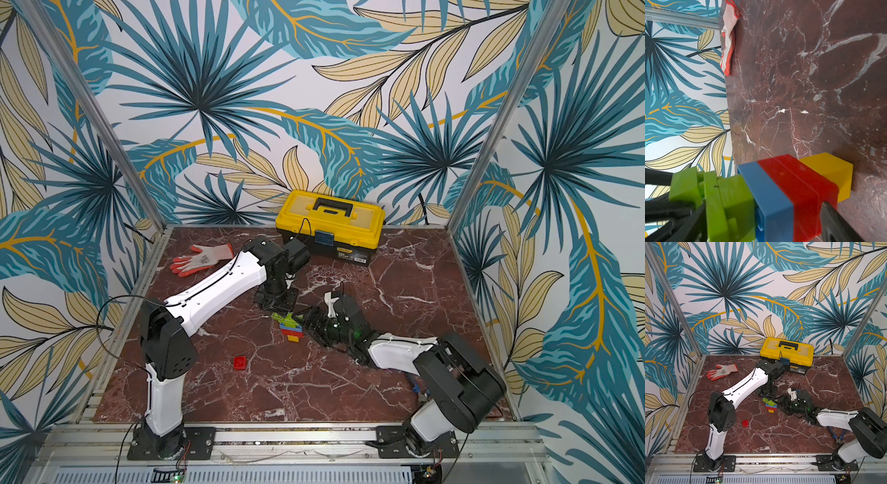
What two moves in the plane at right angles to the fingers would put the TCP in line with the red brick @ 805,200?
1.0 inches to the right and 0.3 inches up
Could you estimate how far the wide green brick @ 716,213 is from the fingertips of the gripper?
around 1.2 inches
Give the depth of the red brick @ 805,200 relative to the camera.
around 3.7 inches
